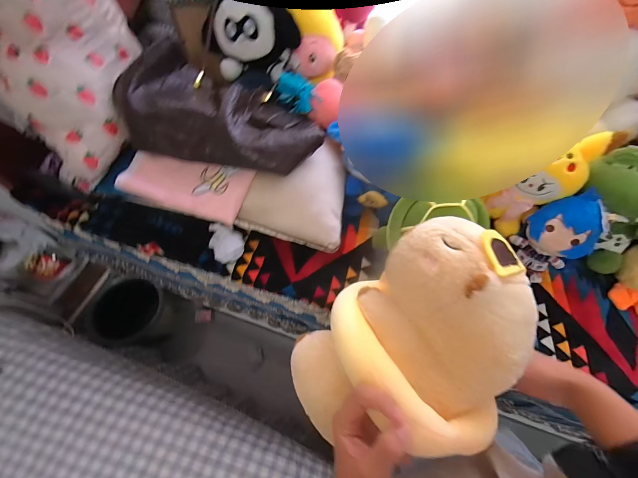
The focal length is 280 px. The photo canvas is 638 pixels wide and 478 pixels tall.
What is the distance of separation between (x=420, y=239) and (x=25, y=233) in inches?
53.96

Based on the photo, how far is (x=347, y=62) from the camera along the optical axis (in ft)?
2.06

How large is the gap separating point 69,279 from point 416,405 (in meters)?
1.36

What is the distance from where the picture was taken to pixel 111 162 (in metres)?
0.56

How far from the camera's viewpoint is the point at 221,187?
0.54 metres

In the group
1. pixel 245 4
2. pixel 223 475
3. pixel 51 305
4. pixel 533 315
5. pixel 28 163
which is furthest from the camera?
pixel 51 305

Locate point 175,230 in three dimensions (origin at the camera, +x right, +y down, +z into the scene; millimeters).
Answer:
(-315, -18, 618)

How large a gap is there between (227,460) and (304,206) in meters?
0.61

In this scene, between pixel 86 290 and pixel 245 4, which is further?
pixel 86 290

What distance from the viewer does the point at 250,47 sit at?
60.7cm

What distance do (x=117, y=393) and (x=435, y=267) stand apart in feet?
2.83

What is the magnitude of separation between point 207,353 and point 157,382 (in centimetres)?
39.1

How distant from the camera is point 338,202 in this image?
23.22 inches

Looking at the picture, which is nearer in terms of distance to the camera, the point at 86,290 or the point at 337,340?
the point at 337,340

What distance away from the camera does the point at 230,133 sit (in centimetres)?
51.2

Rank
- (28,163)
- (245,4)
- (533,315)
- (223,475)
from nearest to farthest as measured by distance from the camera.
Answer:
1. (533,315)
2. (245,4)
3. (223,475)
4. (28,163)

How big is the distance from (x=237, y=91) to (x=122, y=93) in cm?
20.3

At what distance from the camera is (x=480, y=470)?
12.71 inches

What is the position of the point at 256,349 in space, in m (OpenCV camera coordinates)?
(-0.263, 0.463, 1.183)

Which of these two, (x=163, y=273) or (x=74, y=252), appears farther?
(x=74, y=252)

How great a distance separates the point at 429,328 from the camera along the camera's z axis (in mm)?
259

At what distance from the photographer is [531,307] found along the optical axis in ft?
0.87

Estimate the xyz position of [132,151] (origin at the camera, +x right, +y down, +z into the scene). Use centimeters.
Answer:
(-37.9, -17.8, 57.3)
